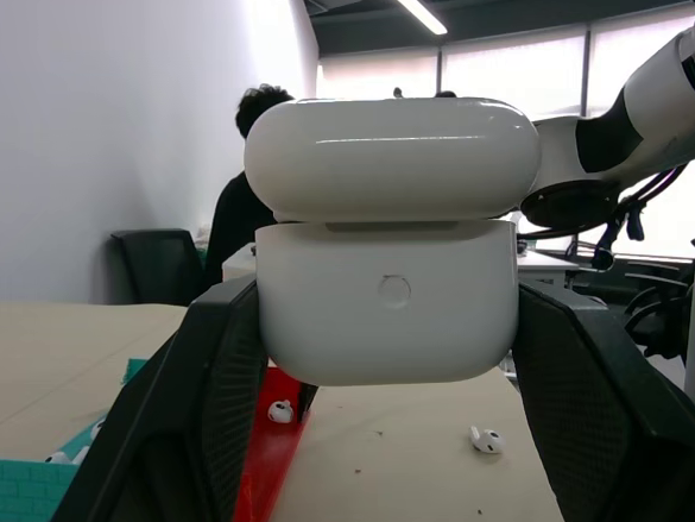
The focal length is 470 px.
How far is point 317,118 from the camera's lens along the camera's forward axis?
3.09 inches

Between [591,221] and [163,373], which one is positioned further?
[591,221]

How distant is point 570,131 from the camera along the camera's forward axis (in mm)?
339

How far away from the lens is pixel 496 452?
324 mm

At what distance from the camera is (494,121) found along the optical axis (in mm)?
77

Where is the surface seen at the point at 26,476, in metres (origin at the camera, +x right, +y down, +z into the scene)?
(-0.156, 0.105, 0.226)

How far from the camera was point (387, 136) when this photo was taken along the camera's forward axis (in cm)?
7.7

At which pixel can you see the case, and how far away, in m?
(389,296), 0.086 m

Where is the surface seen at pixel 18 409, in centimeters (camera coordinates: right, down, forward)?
(-26.8, 12.1, 38.0)

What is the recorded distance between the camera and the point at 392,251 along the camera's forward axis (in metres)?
0.086

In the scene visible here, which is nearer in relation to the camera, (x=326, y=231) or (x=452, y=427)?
(x=326, y=231)

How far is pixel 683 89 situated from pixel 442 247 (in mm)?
285

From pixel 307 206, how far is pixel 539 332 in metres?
0.047

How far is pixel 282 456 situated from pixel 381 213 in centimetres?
26.7

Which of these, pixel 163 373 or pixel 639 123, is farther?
pixel 639 123

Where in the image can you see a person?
(241, 212)

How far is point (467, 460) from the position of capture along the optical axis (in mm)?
315

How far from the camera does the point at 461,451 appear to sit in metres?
0.327

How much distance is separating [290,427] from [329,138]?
0.308 m
